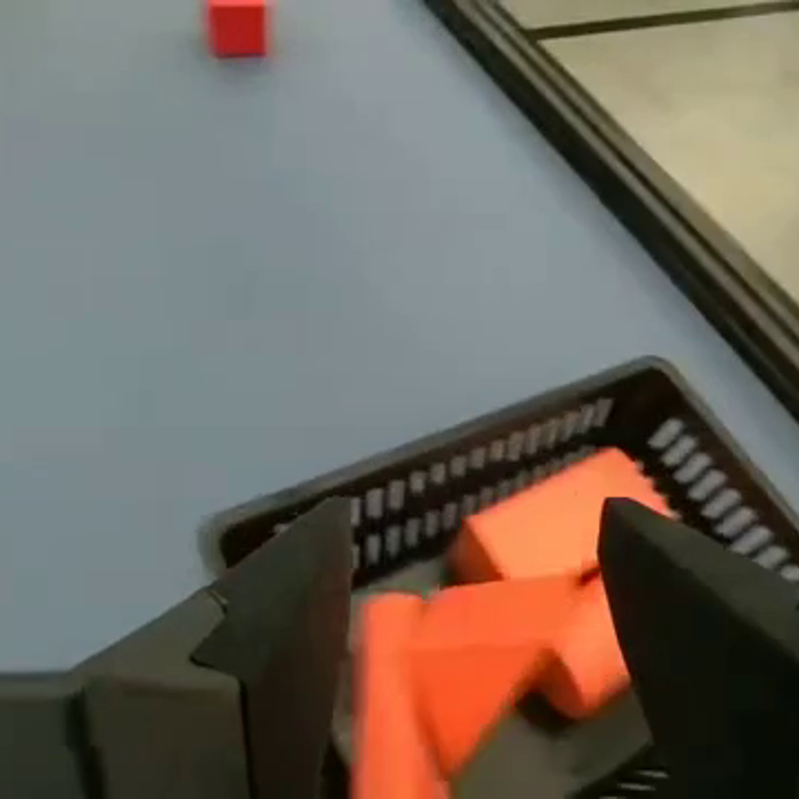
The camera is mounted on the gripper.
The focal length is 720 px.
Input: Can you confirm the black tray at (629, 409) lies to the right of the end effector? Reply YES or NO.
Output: YES
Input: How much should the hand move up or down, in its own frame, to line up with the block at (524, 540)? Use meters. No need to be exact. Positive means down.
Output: 0.06
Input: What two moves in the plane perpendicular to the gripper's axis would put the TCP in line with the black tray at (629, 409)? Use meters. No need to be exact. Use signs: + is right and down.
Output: (0.06, 0.03)
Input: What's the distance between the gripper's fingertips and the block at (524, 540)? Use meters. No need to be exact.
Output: 0.11
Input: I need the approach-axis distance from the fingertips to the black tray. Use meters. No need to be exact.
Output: 0.13
